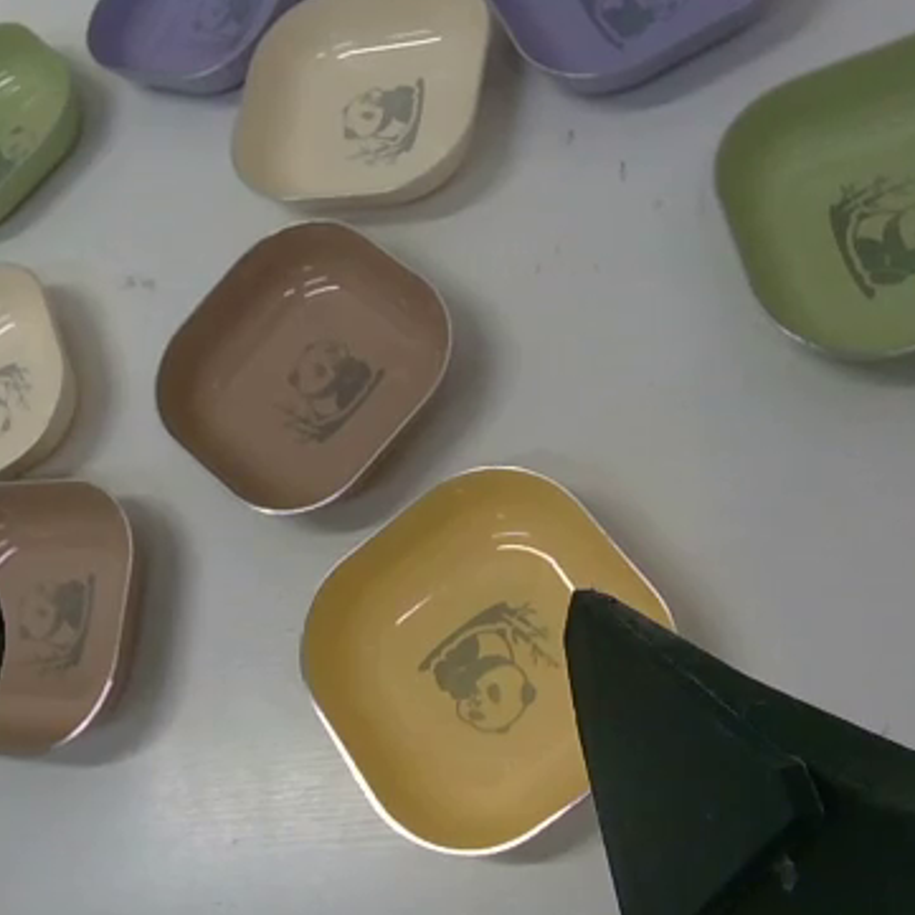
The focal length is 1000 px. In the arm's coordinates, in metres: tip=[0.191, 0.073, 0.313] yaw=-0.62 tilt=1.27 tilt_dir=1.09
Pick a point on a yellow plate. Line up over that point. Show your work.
Yellow plate: at (432, 650)
Spot straight below the gripper: (615, 782)
Error right in the picture ≈ -0.074 m
Error up in the picture ≈ 0.061 m
Picture right, in the arm's axes = (cos(yaw), sin(yaw)) = (cos(-0.62), sin(-0.62)) = (0.814, -0.581)
Picture up, in the arm's axes = (-sin(yaw), cos(yaw)) = (0.581, 0.814)
Move = error right * picture right + error up * picture up = -0.074 * (0.814, -0.581) + 0.061 * (0.581, 0.814) = (-0.025, 0.093) m
Goal = tip + move = (0.191, 0.073) + (-0.025, 0.093) = (0.166, 0.166) m
Distance to move = sqrt((-0.025)^2 + 0.093^2) = 0.096 m
Already lined up (within 0.02 m)? 0.096 >= 0.02, so no
